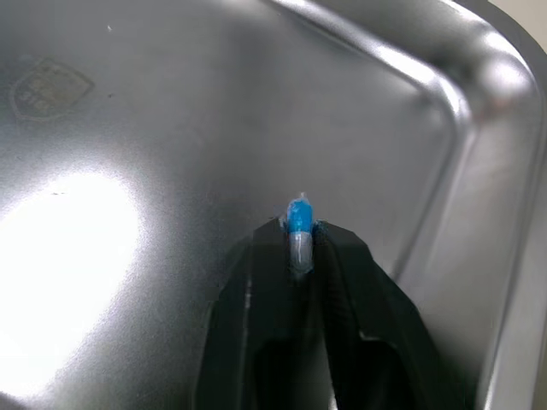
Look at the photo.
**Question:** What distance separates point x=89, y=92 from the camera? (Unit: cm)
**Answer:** ~11.4cm.

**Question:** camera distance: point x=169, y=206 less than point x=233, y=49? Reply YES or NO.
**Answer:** YES.

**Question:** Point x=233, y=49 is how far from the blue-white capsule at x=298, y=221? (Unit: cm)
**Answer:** ~8.1cm.

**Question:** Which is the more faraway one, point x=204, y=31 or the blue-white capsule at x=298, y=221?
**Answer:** Point x=204, y=31.

